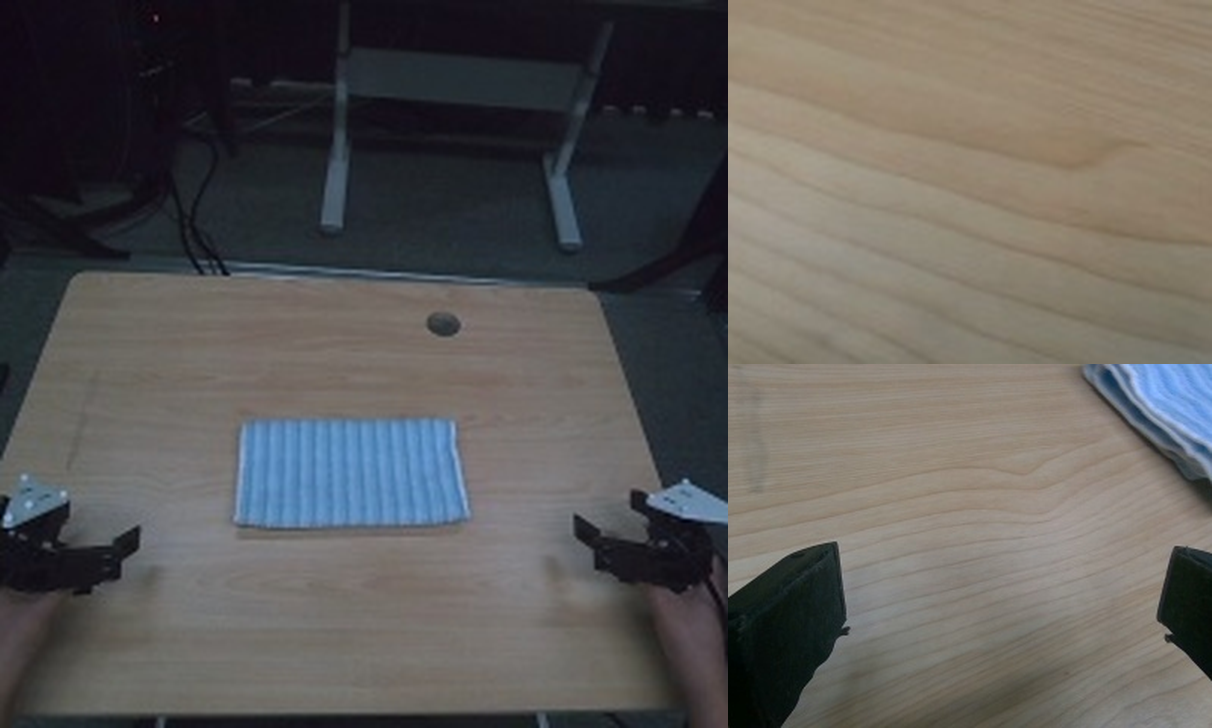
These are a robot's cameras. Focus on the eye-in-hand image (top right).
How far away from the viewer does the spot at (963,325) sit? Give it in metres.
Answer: 0.141 m
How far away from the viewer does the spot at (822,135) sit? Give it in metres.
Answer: 0.166 m
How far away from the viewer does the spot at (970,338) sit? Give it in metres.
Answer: 0.140 m
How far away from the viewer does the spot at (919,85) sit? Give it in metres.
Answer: 0.177 m
